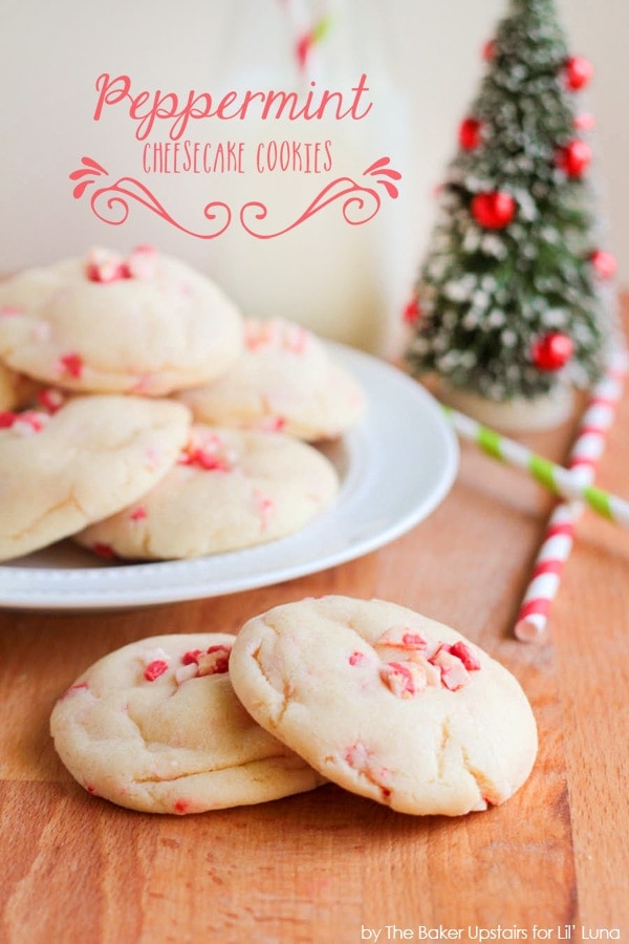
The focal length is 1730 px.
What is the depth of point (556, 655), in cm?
47.8
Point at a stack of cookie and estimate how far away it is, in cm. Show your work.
Location: (302, 713)
Edge pixels: (50, 722), (528, 709)
Size in pixels = √((528 - 50)² + (722 - 709)²) = 478 px
Real size ≈ 11.0 cm
Depth = focal length · real size / size in pixels = 1730 · 11.0 / 478 = 39.8 cm
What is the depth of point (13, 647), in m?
0.468
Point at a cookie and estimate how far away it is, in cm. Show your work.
Location: (387, 703)
Edge pixels: (238, 638), (532, 766)
Size in pixels = √((532 - 238)² + (766 - 638)²) = 321 px
Real size ≈ 7.3 cm
Depth = focal length · real size / size in pixels = 1730 · 7.3 / 321 = 39.3 cm
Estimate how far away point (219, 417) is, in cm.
52.4
